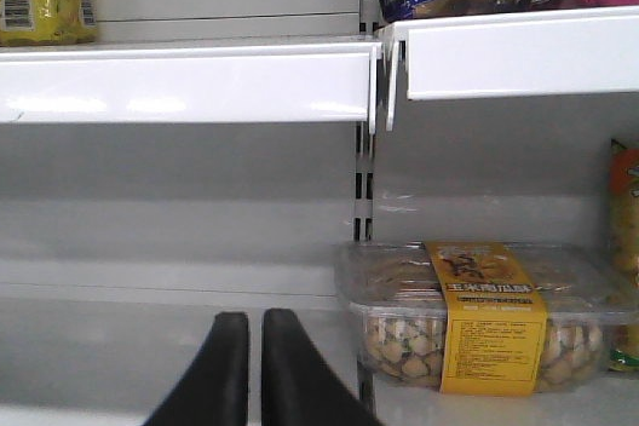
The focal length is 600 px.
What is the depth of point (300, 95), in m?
0.254
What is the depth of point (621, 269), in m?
0.543
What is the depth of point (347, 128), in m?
0.605
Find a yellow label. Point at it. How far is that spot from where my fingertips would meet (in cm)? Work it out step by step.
Where the fingertips would meet: pixel (252, 359), depth ≈ 12.0 cm
Yellow label: pixel (481, 316), depth ≈ 46.7 cm
Forward = object depth - fingertip depth = 46.7 - 12.0 = 34.7 cm
Right of the fingertips ≈ 17.7 cm
Down from the fingertips ≈ 5.2 cm
Distance = √(forward² + right² + down²) = √(34.7² + 17.7² + 5.2²) = 39.3 cm
